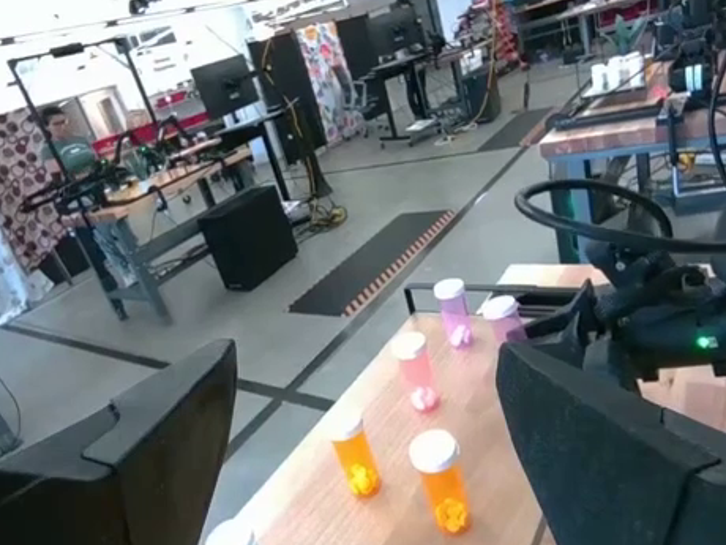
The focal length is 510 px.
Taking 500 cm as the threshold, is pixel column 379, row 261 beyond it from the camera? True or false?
false
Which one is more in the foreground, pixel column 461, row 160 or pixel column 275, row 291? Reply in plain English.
Looking at pixel column 461, row 160 and pixel column 275, row 291, what sits nearer the lens is pixel column 275, row 291.
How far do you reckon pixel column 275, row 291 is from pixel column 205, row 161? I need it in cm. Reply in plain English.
As the crow flies, pixel column 275, row 291 to pixel column 205, row 161 is 121 cm.
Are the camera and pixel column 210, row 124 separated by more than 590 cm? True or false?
false
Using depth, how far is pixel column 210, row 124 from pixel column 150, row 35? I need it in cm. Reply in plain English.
The estimated distance from pixel column 150, row 35 to pixel column 210, row 124 is 165 cm.
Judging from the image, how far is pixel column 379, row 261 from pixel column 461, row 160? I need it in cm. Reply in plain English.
The segment joining pixel column 379, row 261 and pixel column 461, row 160 has a length of 209 cm.
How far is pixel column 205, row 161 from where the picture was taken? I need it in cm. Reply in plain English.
The z-distance from the camera to pixel column 205, row 161 is 379 cm.
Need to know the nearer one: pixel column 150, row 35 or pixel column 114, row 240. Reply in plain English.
Of pixel column 150, row 35 and pixel column 114, row 240, nearest the camera position is pixel column 114, row 240.
